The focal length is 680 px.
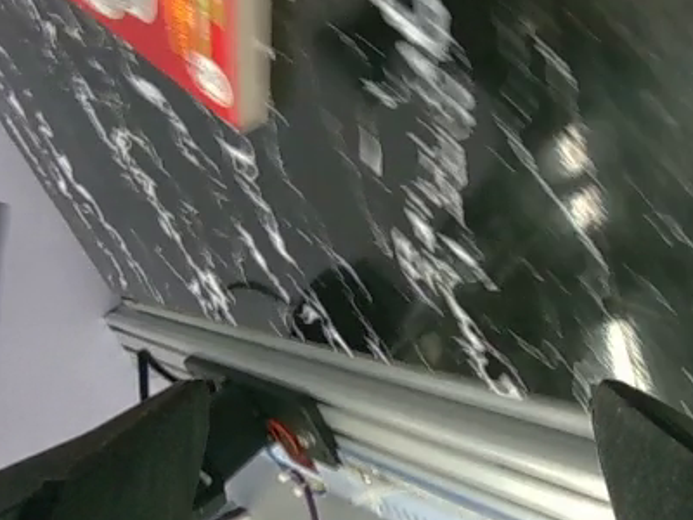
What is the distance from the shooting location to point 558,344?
0.883ft

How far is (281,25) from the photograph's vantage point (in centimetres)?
28.6

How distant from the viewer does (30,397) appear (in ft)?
2.505

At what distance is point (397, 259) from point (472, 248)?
0.051 metres

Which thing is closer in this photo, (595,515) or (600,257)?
(600,257)

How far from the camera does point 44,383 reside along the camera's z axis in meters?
0.772

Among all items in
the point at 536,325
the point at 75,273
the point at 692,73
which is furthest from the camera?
the point at 75,273

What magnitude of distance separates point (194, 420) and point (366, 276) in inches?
8.25

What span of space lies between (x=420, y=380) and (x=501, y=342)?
82 mm

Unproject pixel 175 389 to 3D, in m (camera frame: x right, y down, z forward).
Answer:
(-0.034, 0.026, 0.136)

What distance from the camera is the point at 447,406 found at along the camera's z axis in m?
0.367

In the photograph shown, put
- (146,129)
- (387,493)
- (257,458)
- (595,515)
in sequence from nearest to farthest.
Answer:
(595,515), (146,129), (387,493), (257,458)

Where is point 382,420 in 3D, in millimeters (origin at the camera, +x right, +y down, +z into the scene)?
(23, 102, 429)

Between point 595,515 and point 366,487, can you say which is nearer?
point 595,515

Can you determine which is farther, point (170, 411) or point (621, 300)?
point (621, 300)

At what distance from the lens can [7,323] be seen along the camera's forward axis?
0.747 m

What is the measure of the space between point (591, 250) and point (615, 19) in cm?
7.9

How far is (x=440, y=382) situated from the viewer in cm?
35.3

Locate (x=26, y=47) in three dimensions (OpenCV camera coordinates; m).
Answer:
(-0.221, -0.146, 0.499)

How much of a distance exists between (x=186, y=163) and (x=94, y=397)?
483mm

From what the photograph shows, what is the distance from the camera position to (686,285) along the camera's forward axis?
0.209m

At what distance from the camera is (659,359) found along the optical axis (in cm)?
23.5

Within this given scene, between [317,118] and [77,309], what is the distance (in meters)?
0.580
